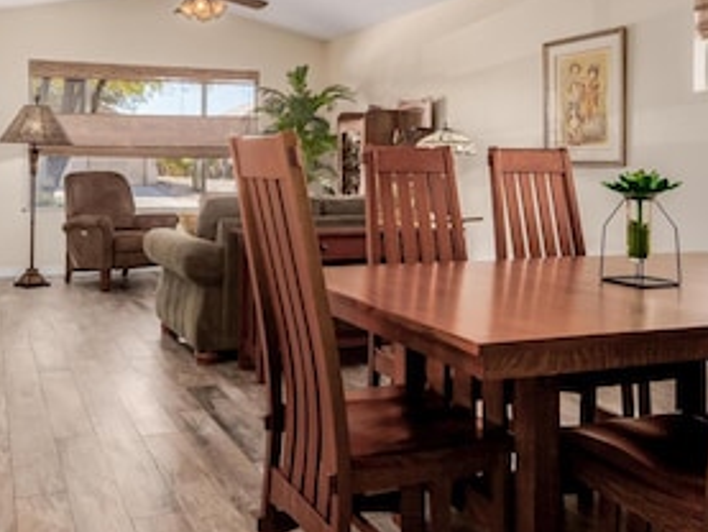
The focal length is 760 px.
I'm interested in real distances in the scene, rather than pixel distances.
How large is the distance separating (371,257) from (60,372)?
1.98 metres

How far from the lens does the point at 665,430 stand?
198cm

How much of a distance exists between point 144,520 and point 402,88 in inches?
199

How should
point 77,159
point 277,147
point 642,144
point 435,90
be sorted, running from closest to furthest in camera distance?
point 277,147, point 642,144, point 435,90, point 77,159

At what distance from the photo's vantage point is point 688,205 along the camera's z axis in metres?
4.18

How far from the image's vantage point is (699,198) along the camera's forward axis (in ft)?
13.6

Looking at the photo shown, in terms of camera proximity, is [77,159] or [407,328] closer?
[407,328]

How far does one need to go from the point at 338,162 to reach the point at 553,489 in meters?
6.07

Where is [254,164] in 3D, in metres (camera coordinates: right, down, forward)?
(-0.25, -0.25, 1.80)

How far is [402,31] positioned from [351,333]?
333cm

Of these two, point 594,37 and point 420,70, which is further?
point 420,70

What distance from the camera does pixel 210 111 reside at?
7.93 meters

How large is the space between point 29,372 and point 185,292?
3.20 ft

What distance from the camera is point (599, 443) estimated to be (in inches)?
73.8

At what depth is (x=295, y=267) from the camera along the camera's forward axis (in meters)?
1.73

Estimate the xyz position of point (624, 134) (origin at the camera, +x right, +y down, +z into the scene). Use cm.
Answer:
(150, -77, 451)

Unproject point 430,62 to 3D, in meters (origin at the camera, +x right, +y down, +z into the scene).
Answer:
(0.61, -1.69, 6.23)

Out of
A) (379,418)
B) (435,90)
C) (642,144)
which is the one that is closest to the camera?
(379,418)

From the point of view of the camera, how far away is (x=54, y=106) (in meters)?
7.14

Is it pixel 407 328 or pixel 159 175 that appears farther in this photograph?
pixel 159 175

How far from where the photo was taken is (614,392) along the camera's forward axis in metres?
4.08

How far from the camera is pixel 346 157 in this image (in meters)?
7.50

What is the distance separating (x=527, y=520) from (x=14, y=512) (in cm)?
152
